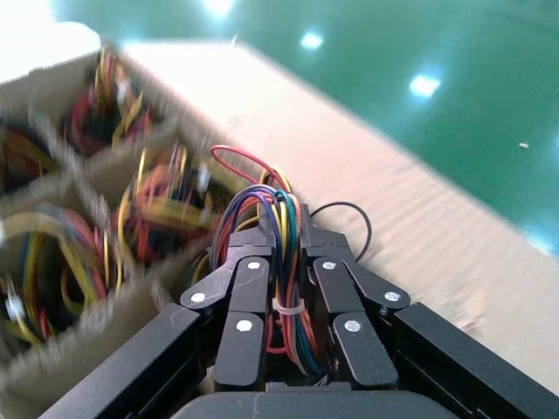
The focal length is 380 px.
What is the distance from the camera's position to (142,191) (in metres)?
0.196

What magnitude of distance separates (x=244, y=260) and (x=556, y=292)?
0.616 feet

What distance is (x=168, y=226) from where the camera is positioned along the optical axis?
196 mm

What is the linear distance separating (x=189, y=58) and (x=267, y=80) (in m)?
0.069

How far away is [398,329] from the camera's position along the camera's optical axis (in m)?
0.098

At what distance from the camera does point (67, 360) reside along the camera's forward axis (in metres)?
0.165

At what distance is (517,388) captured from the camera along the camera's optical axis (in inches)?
3.03

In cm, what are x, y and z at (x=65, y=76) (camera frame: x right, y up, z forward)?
(-16.1, 10.1, 27.8)

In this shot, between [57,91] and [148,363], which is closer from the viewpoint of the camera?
[148,363]

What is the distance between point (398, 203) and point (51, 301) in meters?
0.213

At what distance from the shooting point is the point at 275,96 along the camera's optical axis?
30.9 centimetres

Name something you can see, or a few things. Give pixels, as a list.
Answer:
- wires [286, 262]

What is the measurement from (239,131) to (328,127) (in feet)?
0.240

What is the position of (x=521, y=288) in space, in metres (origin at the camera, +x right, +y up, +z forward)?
(0.130, -0.043, 0.211)

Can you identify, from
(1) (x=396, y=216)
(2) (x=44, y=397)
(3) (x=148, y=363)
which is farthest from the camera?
(1) (x=396, y=216)

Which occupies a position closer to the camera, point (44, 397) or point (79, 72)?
point (44, 397)

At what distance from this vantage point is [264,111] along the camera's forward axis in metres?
0.287

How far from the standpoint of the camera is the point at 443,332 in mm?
92
